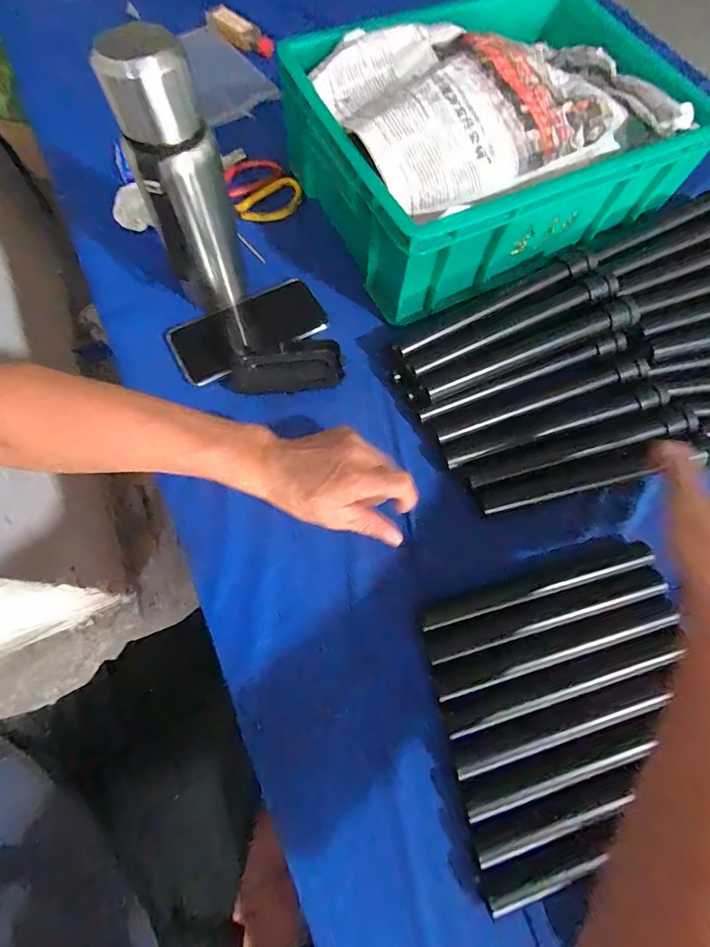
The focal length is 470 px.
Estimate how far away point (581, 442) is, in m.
0.452
